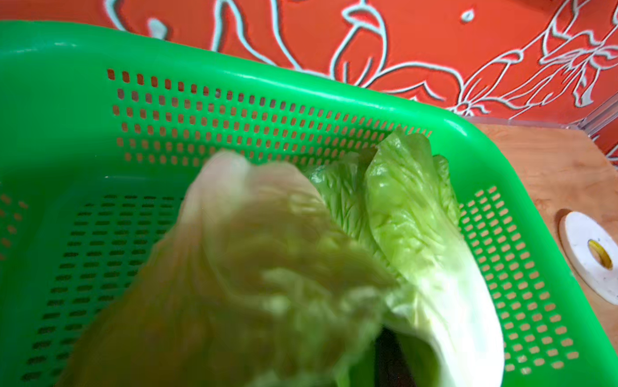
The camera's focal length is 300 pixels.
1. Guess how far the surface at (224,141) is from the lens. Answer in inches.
Somewhere near 9.2 in.
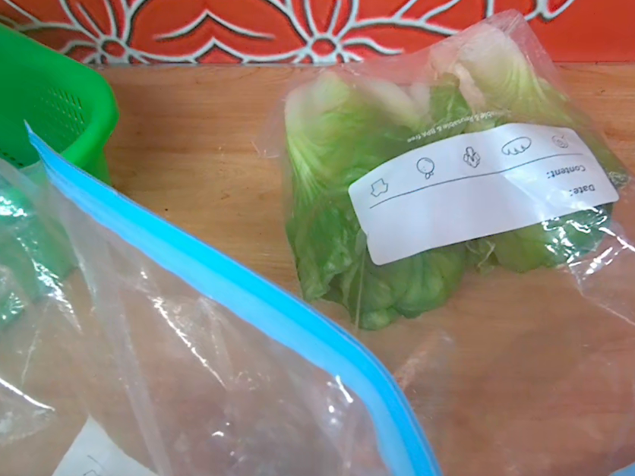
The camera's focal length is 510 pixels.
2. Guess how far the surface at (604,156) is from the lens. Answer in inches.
Somewhere near 11.9 in.
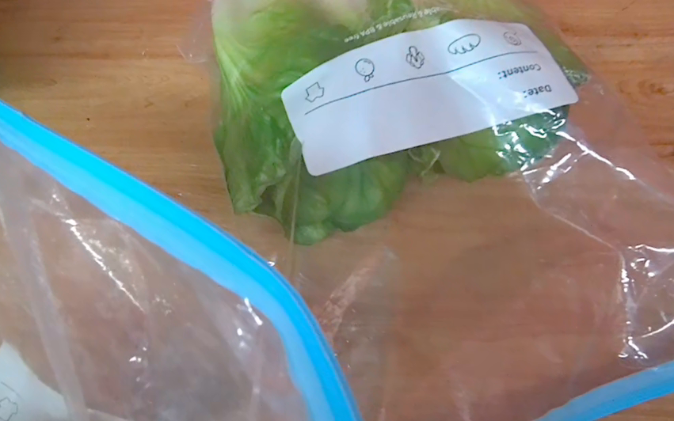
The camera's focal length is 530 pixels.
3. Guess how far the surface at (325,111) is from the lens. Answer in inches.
Somewhere near 10.5 in.
